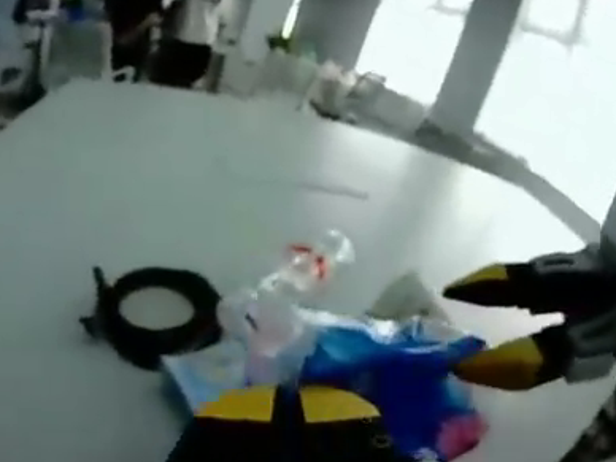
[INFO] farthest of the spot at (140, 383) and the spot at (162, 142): spot at (162, 142)
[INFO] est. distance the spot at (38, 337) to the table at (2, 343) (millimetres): 34
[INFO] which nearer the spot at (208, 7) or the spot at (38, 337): spot at (38, 337)
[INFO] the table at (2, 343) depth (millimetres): 166
